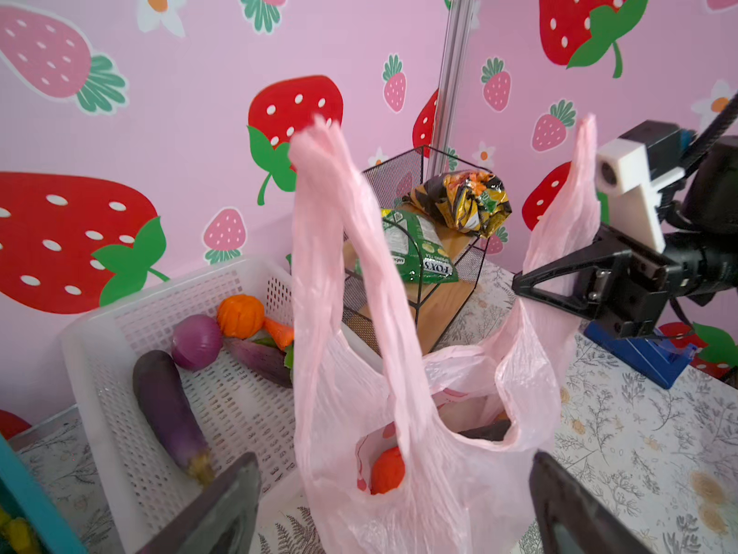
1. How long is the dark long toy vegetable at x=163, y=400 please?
Taking its longest dimension, the dark long toy vegetable at x=163, y=400 measures about 178 millimetres.
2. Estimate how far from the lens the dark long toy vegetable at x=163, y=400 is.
Measured from the camera, the dark long toy vegetable at x=163, y=400 is 383 millimetres away.
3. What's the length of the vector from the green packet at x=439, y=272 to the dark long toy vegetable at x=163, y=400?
The actual distance between the green packet at x=439, y=272 and the dark long toy vegetable at x=163, y=400 is close to 377 millimetres.
